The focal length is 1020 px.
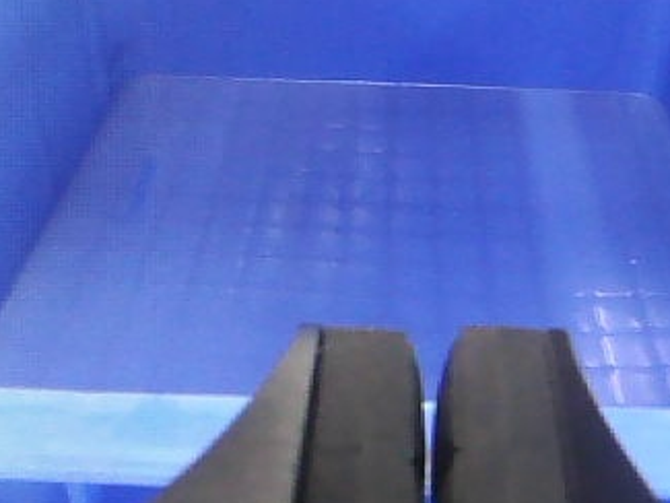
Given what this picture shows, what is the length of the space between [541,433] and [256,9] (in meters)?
0.46

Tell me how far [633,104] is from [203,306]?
0.881 ft

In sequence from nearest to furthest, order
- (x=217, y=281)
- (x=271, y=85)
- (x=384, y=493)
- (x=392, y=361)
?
(x=384, y=493) → (x=392, y=361) → (x=217, y=281) → (x=271, y=85)

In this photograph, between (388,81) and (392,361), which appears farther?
(388,81)

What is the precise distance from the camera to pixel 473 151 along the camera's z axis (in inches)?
19.85

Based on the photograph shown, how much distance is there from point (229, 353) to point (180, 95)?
202 mm

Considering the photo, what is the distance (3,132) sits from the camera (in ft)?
1.29

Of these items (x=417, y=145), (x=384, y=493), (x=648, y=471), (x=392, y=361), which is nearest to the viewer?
(x=384, y=493)

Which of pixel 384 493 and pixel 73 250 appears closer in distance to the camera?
pixel 384 493

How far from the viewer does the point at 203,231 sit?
450 mm

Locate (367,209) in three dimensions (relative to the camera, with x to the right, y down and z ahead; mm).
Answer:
(15, -19, 465)

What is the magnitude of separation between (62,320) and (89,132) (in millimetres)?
130

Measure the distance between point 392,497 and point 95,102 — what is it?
17.37 inches

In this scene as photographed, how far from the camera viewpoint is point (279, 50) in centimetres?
55.1

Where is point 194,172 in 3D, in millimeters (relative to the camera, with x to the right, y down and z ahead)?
(-67, -38, 489)

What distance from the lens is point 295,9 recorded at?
537mm

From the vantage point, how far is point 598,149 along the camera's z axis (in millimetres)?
504

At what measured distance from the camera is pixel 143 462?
5.50 inches

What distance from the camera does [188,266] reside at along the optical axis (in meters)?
0.43

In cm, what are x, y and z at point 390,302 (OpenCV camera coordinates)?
(2.3, 2.0, 41.3)

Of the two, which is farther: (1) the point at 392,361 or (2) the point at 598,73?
(2) the point at 598,73

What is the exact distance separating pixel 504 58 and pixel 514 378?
17.87 inches

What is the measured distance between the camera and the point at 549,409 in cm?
10.6
